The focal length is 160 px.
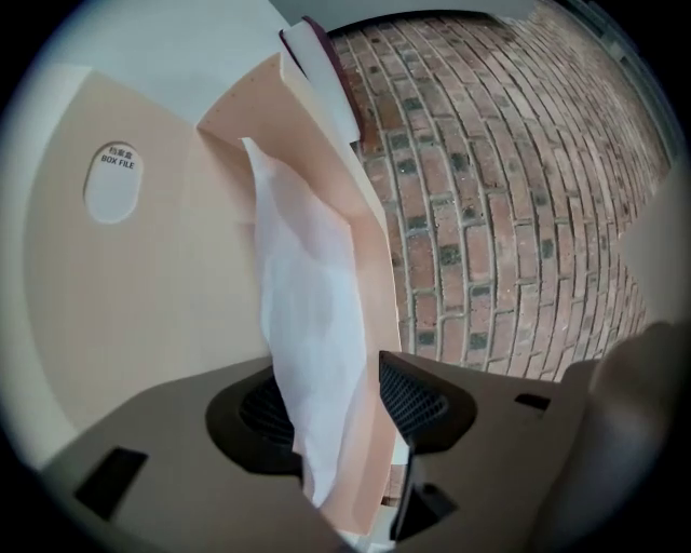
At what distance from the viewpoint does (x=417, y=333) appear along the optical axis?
13.88 inches

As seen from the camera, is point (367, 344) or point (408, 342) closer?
point (367, 344)

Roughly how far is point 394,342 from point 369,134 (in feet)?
1.505

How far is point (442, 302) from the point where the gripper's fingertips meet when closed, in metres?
0.297

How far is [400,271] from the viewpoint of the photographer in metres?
0.350

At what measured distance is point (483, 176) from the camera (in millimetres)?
255

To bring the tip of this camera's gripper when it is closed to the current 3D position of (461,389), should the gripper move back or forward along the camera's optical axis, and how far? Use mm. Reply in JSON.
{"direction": "back", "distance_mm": 65}

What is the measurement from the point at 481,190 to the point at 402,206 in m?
0.178

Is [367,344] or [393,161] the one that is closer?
[367,344]

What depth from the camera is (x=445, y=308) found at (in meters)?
0.324

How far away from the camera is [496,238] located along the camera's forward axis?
0.872ft

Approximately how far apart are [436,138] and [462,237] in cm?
23.2

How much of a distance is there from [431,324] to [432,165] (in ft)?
1.162

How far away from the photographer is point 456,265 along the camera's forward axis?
30.5 centimetres

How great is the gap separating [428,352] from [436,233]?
0.277 meters

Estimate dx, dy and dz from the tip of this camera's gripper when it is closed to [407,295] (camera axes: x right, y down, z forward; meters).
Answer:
(0.132, -0.007, 0.241)

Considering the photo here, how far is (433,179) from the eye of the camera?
0.971 ft

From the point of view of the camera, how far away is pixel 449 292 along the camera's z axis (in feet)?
1.039

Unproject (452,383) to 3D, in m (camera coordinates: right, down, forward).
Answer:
(0.042, 0.042, 0.049)

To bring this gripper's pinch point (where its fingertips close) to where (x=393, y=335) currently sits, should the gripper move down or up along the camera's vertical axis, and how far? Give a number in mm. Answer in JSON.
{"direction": "down", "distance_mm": 41}

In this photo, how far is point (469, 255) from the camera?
29.3cm

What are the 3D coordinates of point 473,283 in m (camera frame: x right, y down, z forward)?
(0.273, 0.019, 0.296)

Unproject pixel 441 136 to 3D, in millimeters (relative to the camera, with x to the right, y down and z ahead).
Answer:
(216, -312, 271)

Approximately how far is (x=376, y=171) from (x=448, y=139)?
0.609 feet
